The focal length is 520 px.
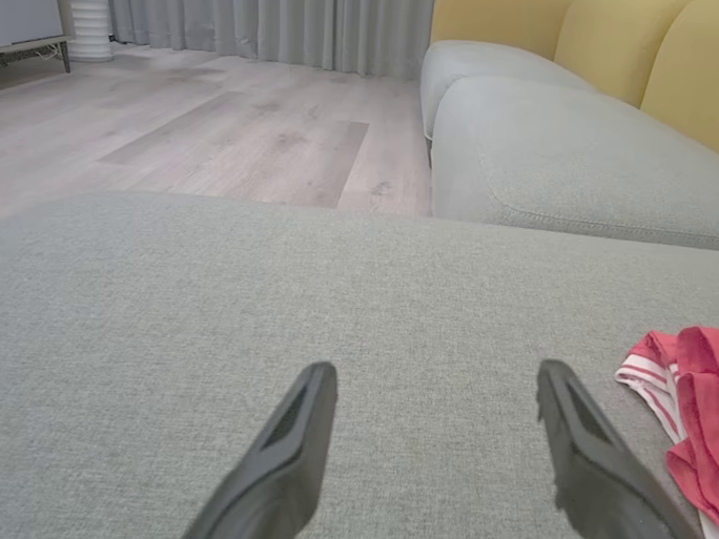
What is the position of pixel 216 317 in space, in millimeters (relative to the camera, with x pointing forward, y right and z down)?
(304, -80, 28)

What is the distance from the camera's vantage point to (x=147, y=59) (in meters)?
3.32

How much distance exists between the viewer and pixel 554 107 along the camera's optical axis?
1.10 metres

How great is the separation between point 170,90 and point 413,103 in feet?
3.93

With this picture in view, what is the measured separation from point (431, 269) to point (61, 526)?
0.26m

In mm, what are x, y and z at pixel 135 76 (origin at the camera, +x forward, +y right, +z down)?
(2857, -1106, -956)

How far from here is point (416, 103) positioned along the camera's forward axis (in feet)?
9.53

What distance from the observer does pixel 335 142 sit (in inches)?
81.46

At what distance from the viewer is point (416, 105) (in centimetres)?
284.8

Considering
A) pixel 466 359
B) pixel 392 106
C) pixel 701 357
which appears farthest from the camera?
pixel 392 106

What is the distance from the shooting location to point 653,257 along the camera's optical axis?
0.42 m

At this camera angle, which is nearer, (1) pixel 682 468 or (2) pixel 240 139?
(1) pixel 682 468

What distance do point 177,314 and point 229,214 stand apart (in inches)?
6.42

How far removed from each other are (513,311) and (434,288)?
2.15 inches

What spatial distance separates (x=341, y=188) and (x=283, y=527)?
5.184 ft

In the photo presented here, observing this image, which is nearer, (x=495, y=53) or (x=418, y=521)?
(x=418, y=521)

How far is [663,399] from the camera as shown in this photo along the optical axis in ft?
0.78

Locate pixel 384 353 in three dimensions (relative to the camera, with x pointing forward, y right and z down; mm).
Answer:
(276, 13, 46)

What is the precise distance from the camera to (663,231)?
2.031 ft

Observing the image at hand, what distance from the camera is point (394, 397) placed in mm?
247

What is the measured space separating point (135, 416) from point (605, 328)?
264 mm

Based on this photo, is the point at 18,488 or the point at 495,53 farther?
the point at 495,53

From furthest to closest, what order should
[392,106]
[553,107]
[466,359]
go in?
[392,106] → [553,107] → [466,359]
